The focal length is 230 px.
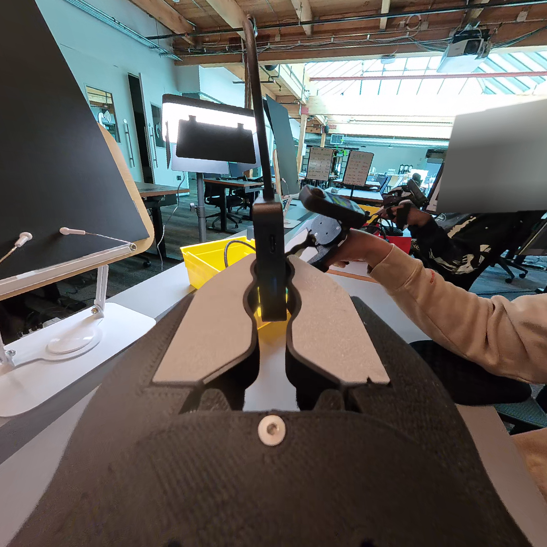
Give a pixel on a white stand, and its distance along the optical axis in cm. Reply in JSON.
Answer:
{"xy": [59, 349], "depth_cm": 37.2}

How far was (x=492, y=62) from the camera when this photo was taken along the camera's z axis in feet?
13.422

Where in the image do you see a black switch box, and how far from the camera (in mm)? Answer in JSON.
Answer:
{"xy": [270, 254], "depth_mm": 106}

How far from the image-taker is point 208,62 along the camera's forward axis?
490.8cm

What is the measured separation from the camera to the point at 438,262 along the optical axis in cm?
95.4

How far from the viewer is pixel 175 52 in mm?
4968

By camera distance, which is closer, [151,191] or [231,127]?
[231,127]

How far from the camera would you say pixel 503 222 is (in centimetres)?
83.6

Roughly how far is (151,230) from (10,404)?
1.036 ft

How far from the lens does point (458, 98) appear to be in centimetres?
474.0

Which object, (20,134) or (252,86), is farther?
(20,134)

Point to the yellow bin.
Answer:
(207,257)

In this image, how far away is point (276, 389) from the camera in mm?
351

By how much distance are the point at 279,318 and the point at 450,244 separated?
3.518 ft

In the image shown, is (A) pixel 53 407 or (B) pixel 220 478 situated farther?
(A) pixel 53 407

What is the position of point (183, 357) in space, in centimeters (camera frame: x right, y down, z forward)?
(-2.7, 2.5, 6.9)

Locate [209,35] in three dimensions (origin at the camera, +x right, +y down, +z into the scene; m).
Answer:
(-1.307, -4.842, 4.668)

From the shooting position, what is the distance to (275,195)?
0.116 meters

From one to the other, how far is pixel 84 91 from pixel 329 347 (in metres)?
5.675

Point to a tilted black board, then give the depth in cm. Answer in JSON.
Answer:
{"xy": [53, 153], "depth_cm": 33.0}

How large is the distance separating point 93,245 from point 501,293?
3.349 metres

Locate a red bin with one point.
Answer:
[396,240]
